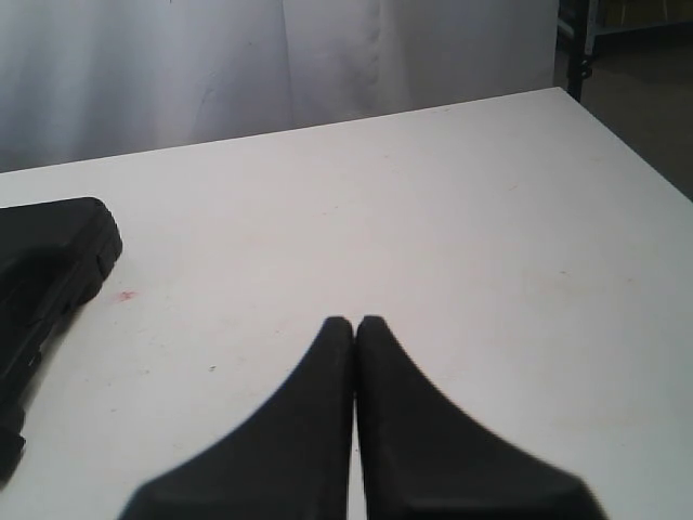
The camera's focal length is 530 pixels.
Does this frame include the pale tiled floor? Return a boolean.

False

